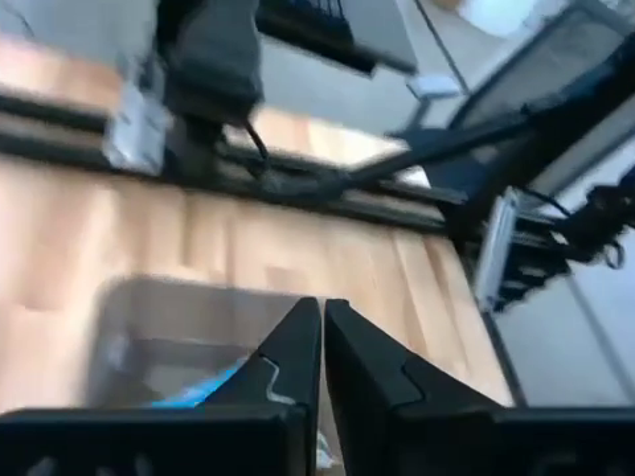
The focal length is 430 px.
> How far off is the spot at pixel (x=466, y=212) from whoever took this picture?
Roughly 57.0 cm.
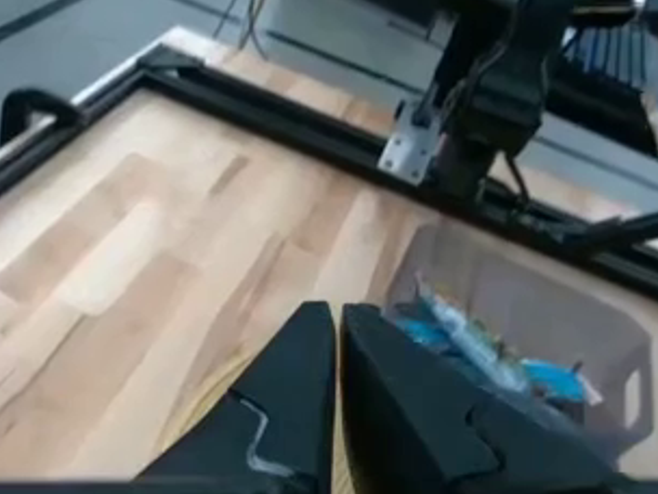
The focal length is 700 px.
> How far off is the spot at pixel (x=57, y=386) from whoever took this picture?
Roughly 46.0 cm.
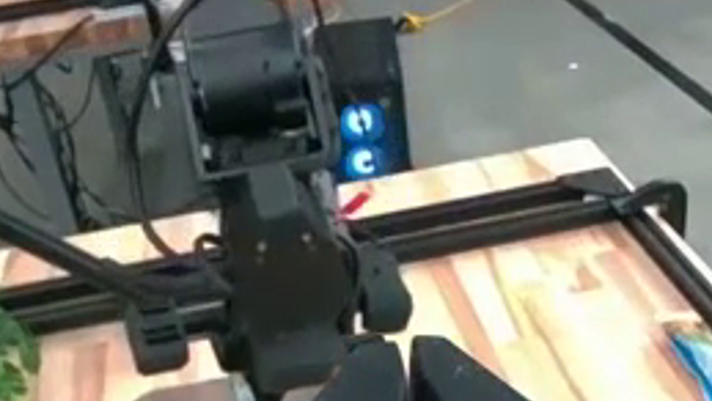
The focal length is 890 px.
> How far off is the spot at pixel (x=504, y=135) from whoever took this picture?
Roughly 296.3 cm.
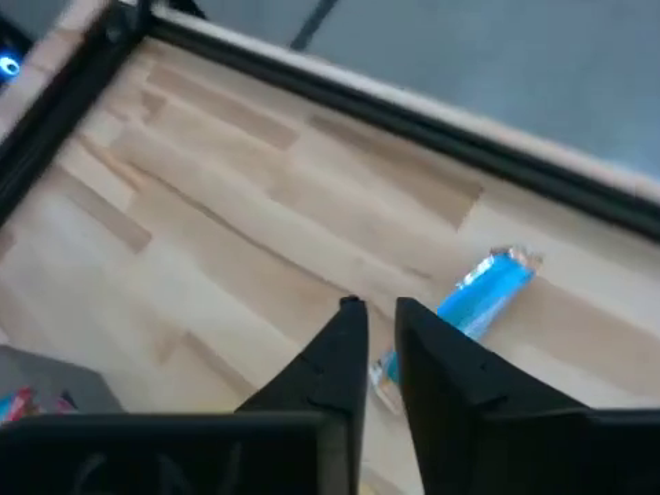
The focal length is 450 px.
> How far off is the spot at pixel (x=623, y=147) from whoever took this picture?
Roughly 110.0 cm.
